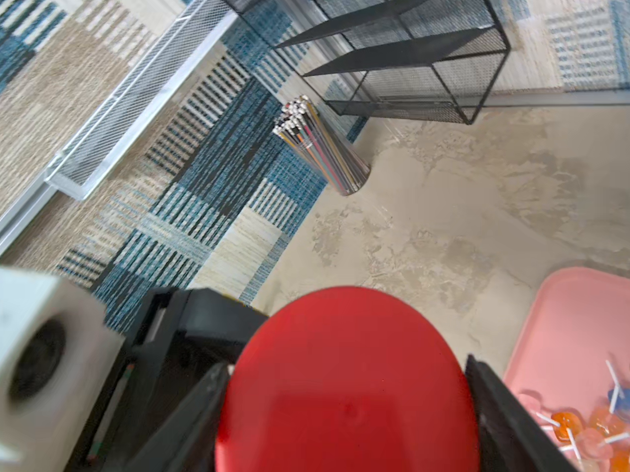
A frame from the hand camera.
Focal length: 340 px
In which direction and by how much should the end effector translate sideways to align with the pink tray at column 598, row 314 (cm)? 23.1cm right, roughly.
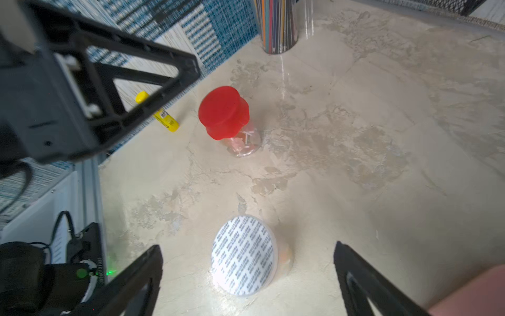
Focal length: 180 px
In which direction and by how much should the end effector translate sideways to align with the lid at column 223, row 111 (cm)? 3.7cm left, roughly.
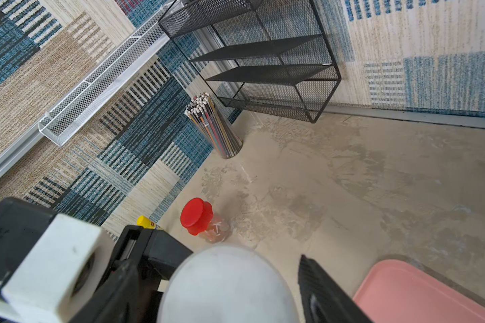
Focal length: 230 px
In which direction and by how much should the end effector translate sideways to align with the pink tray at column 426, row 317 (cm)? 25.6cm right, roughly.
